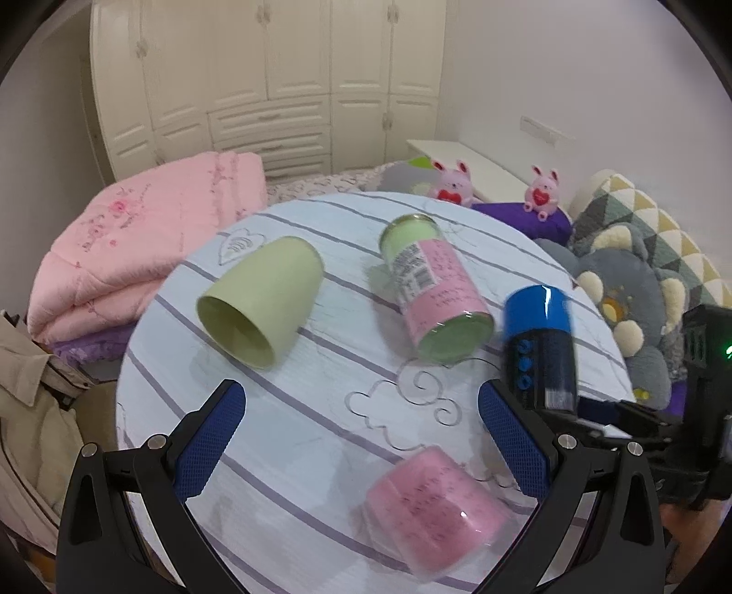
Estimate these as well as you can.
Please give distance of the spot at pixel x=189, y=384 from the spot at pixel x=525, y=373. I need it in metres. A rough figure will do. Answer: Roughly 0.27 m.
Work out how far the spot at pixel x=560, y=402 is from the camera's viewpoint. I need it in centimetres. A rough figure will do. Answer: Roughly 14 cm.
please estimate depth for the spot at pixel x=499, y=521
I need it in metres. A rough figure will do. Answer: Roughly 0.10 m.
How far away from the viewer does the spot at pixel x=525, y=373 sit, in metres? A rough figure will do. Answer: Roughly 0.17 m.
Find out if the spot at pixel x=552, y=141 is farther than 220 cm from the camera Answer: No.
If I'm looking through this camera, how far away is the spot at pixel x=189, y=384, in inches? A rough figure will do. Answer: Roughly 8 in.
